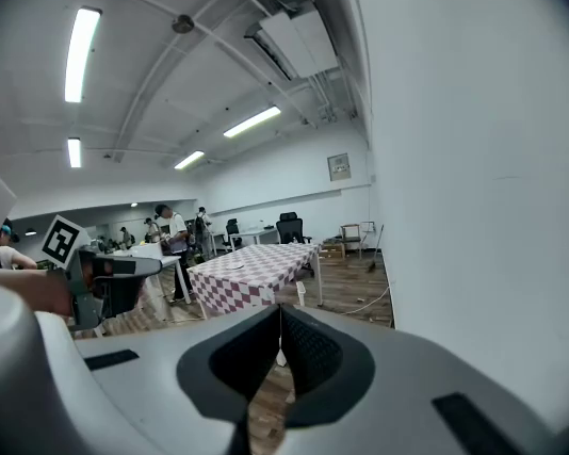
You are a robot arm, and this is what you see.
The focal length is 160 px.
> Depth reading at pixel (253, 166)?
4.27m.
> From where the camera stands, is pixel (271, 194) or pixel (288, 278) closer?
Pixel (288, 278).
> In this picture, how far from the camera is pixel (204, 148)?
3.85m.
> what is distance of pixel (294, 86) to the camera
2.19m.
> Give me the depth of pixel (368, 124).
2.11m.
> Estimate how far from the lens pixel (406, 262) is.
0.95m.
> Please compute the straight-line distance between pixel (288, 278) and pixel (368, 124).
2.56m.
